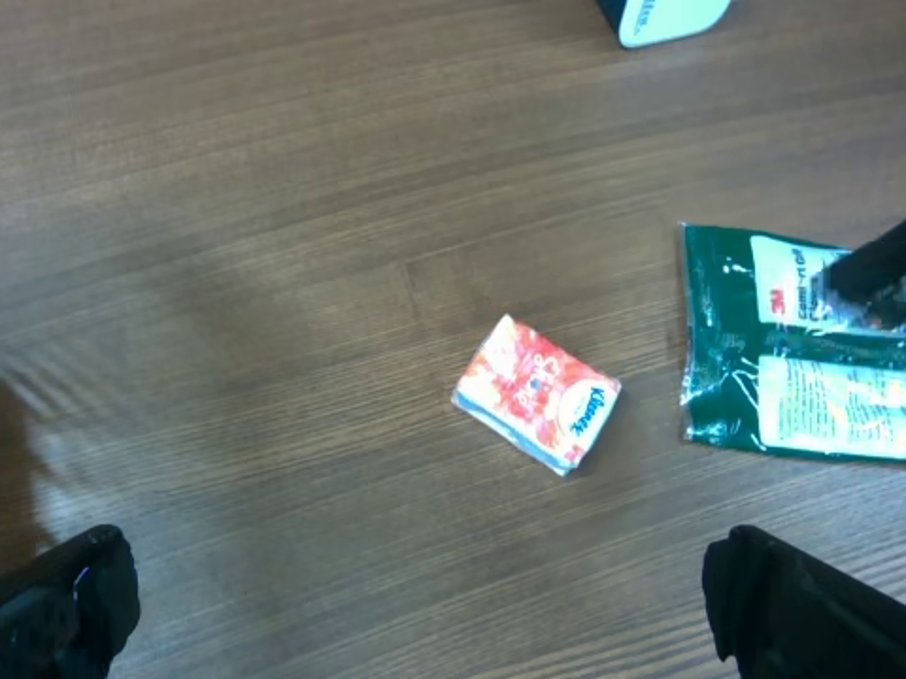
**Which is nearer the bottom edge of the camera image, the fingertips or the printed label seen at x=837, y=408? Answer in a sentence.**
The fingertips are closer to the bottom edge than the printed label seen at x=837, y=408.

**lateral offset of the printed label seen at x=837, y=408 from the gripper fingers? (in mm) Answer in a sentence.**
The lateral move that lines the hand up with the printed label seen at x=837, y=408 is 231 millimeters to the right.

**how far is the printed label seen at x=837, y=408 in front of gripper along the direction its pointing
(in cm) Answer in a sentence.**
In the gripper's forward direction, the gap from the tips to the printed label seen at x=837, y=408 measures 22.2 centimeters.

